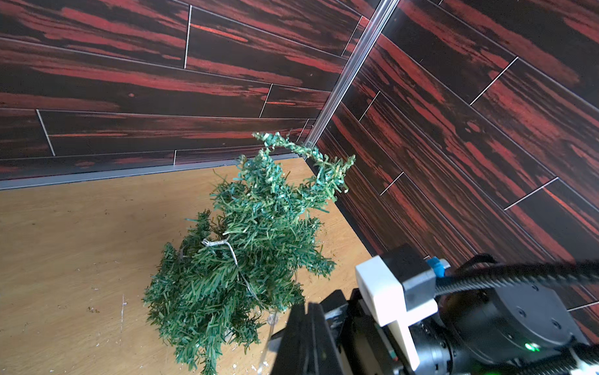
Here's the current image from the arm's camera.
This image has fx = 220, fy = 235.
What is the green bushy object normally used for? Holiday decoration
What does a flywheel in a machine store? Rotational energy
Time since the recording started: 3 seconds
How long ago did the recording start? 3 seconds ago
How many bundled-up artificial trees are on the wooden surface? There is one artificial tree on the wooden surface.
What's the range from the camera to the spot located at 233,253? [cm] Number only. 22
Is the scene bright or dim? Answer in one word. Bright
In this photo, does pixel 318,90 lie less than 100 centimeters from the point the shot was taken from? yes
